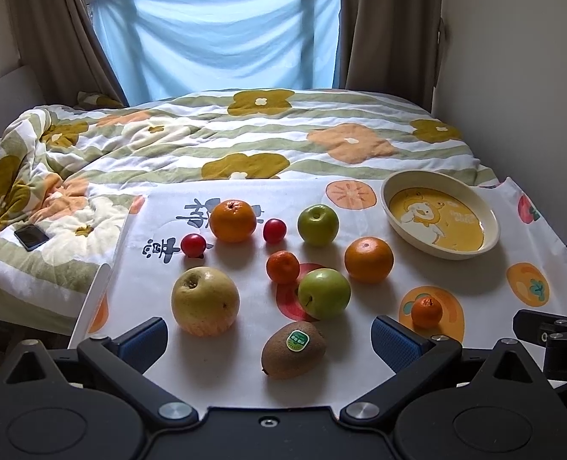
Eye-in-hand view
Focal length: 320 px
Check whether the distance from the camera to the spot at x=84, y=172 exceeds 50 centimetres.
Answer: yes
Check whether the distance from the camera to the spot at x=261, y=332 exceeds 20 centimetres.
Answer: yes
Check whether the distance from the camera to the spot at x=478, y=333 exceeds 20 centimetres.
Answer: yes
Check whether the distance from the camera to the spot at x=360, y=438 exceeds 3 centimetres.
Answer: yes
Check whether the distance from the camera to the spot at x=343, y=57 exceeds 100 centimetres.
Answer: yes
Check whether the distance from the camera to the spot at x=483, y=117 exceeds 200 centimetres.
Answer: no
